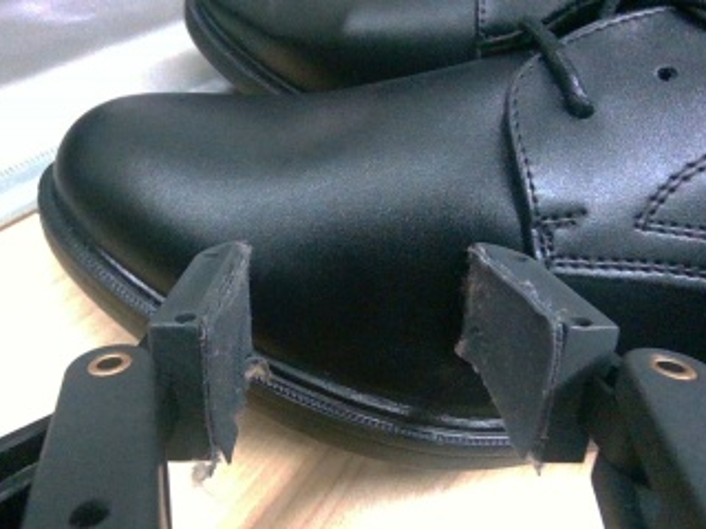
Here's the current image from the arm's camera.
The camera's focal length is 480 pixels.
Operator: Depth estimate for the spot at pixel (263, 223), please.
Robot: Approximately 11.3 cm
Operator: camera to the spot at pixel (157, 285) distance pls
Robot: Approximately 11.9 cm
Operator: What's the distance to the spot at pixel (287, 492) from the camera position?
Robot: Approximately 14.1 cm
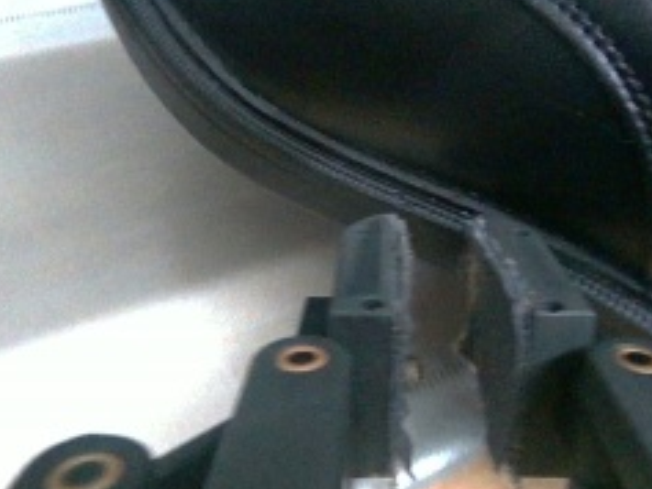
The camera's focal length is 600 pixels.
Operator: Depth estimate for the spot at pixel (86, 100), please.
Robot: Approximately 24.3 cm
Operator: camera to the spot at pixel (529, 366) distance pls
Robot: Approximately 7.4 cm
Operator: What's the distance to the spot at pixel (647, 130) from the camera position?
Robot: Approximately 8.9 cm
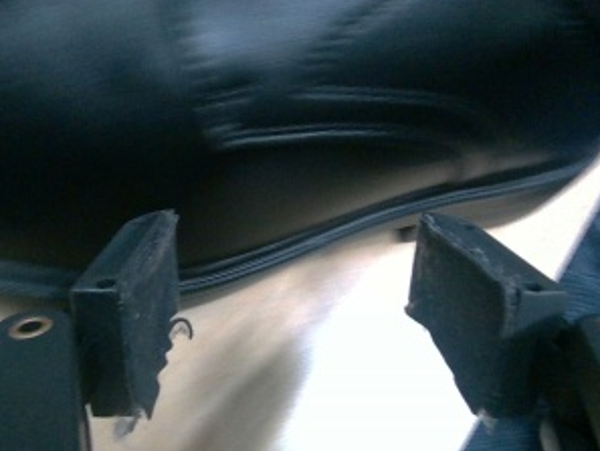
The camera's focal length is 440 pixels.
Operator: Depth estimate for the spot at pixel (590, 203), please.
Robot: Approximately 21.9 cm
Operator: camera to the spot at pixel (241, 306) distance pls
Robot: Approximately 13.3 cm
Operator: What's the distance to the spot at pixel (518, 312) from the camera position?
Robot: Approximately 7.3 cm
